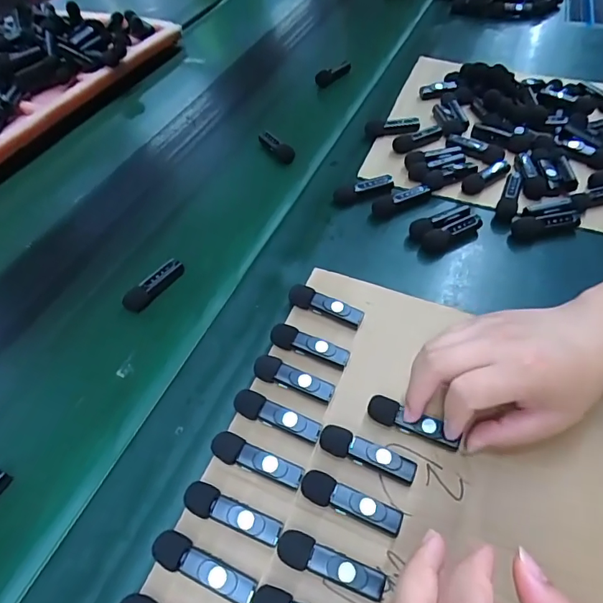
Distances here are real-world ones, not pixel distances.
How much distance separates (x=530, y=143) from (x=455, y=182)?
112mm

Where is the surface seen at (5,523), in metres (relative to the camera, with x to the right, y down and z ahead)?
(-0.204, 0.152, 0.319)

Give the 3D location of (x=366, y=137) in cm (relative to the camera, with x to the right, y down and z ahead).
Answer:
(7.9, -19.8, 55.3)

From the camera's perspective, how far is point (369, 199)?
1.564 ft

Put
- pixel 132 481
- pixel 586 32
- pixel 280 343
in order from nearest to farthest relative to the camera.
pixel 132 481
pixel 280 343
pixel 586 32

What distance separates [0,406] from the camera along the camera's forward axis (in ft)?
1.255

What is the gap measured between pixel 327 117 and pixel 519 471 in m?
0.475

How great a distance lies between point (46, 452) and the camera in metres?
0.349

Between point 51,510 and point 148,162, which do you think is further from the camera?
point 148,162

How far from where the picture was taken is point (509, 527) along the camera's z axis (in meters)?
0.292

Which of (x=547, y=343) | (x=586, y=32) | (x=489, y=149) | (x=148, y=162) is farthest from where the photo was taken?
(x=586, y=32)

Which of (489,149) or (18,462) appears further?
(489,149)

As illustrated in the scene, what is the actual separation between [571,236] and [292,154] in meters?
0.308

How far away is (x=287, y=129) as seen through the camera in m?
0.580

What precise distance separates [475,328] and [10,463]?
13.86 inches

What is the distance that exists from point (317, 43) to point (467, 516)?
934mm

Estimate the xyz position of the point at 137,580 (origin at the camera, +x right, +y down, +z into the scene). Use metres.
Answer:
(-0.097, 0.166, 0.277)

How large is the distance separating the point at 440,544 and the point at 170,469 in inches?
7.41

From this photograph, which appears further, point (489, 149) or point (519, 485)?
point (489, 149)

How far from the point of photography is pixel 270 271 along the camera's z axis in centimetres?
42.5

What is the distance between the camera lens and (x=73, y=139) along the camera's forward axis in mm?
615

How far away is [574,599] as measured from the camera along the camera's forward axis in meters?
0.266

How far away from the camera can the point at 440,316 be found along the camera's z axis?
0.389 m
